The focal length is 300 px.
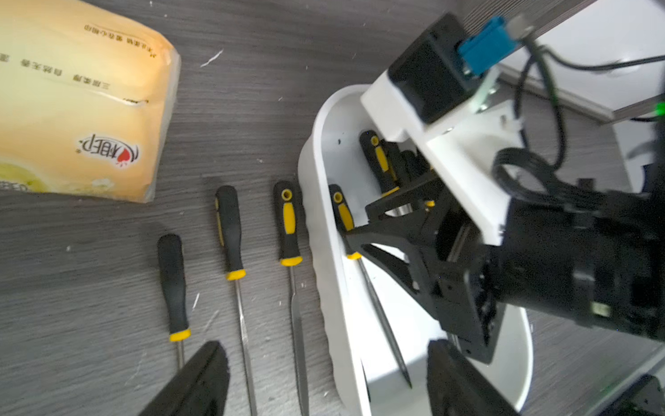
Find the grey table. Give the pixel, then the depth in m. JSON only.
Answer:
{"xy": [22, 302], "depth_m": 0.164}

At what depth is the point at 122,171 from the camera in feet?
0.523

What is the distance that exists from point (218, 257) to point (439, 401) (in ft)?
0.550

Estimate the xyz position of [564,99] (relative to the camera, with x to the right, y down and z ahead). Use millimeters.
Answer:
(338, -150, 444)

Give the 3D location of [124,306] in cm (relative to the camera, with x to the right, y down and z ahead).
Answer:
(-13.0, 5.7, 18.6)

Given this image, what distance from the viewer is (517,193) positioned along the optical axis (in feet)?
0.474

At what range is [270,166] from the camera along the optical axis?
9.56 inches

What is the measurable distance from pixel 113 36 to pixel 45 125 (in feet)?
0.201

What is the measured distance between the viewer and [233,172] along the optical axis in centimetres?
22.9

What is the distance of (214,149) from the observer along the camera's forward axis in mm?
224

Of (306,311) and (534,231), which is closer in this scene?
(534,231)

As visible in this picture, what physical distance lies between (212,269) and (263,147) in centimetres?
9.6

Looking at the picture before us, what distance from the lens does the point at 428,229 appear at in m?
0.163

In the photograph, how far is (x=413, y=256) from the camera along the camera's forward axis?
17.4cm

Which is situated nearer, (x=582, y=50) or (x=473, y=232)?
(x=473, y=232)

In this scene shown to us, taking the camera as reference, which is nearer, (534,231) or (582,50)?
(534,231)

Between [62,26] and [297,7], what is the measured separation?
0.190 m

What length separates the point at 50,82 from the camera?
14.8 cm
